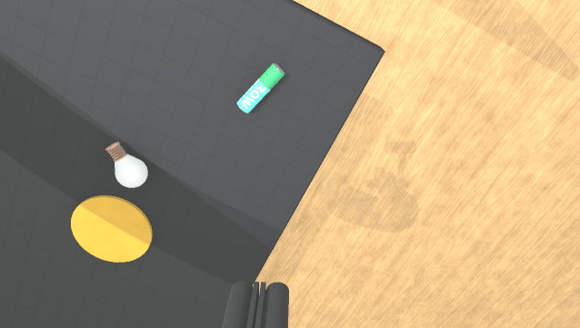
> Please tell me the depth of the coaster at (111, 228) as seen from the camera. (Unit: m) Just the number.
0.450
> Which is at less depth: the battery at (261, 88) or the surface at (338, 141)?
battery at (261, 88)
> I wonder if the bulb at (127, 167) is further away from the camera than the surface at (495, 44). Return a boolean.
false
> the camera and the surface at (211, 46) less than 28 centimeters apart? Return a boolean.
false
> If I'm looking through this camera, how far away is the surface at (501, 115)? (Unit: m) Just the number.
1.311
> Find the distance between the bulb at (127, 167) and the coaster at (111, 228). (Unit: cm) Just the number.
9.6
